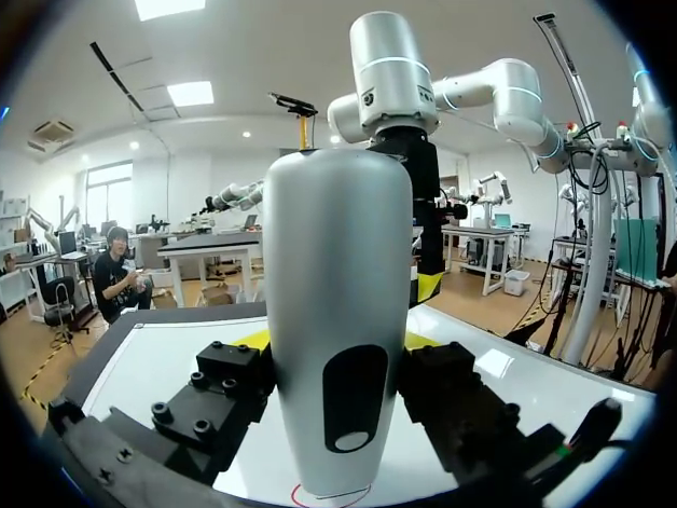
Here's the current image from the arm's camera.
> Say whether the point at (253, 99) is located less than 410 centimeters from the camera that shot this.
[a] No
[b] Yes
[b] Yes
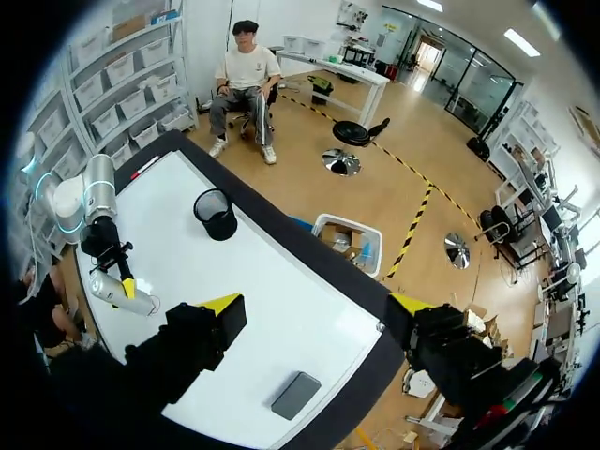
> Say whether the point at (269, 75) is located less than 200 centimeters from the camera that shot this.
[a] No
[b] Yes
[b] Yes
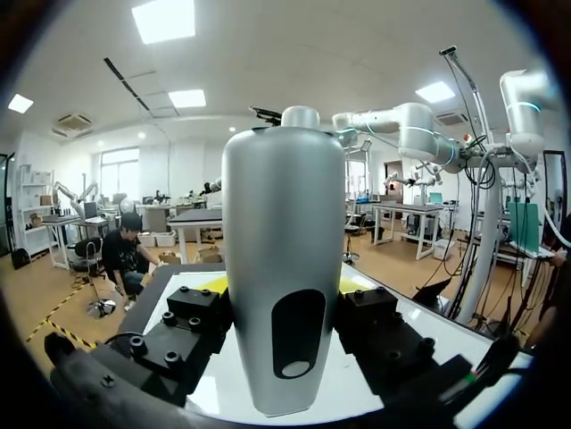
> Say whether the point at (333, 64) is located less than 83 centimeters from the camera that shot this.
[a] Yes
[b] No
[b] No
